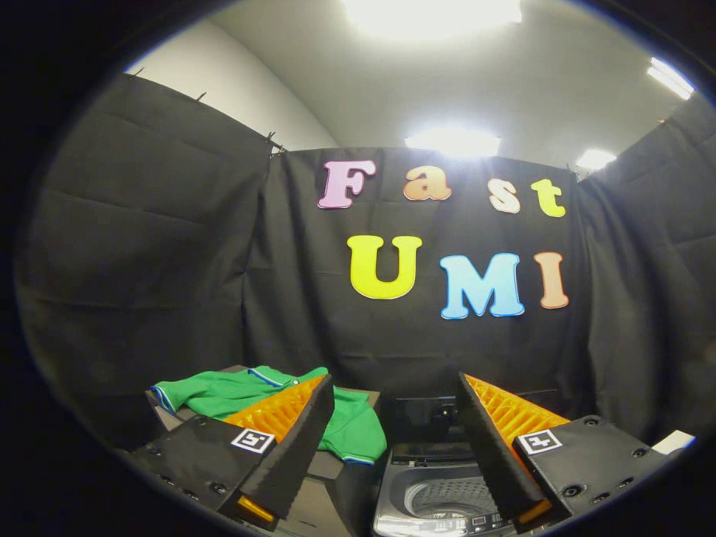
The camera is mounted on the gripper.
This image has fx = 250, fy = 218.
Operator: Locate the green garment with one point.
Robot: (357, 431)
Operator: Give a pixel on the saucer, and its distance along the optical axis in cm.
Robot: no saucer in view
